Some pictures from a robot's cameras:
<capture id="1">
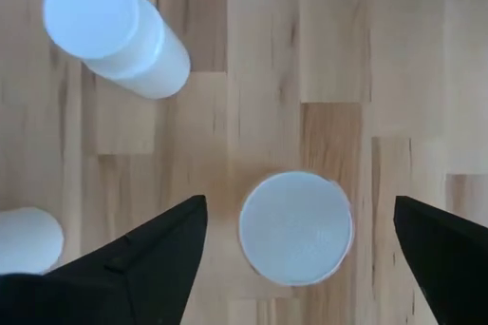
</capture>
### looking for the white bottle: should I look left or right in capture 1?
Left.

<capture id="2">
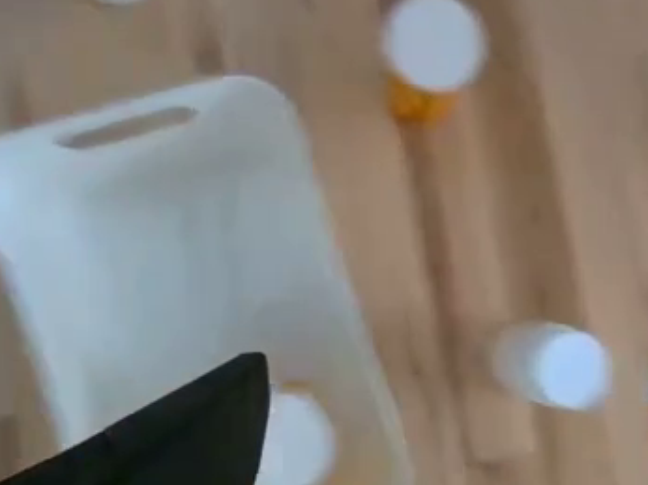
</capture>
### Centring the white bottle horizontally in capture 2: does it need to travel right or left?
Left.

